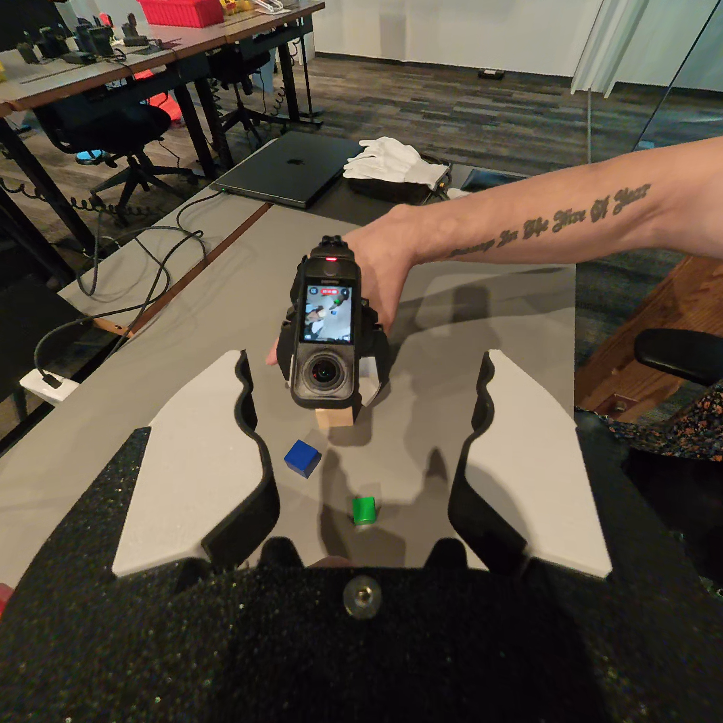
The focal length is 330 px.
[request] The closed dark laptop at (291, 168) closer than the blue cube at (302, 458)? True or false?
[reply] false
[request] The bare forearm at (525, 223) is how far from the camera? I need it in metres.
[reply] 0.305 metres
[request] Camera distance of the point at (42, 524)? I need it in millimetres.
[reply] 315 millimetres
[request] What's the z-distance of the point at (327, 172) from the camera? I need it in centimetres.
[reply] 72.3 centimetres
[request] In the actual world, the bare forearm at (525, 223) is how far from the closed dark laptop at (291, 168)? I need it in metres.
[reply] 0.608 metres
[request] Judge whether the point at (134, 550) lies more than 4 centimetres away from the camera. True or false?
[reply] true
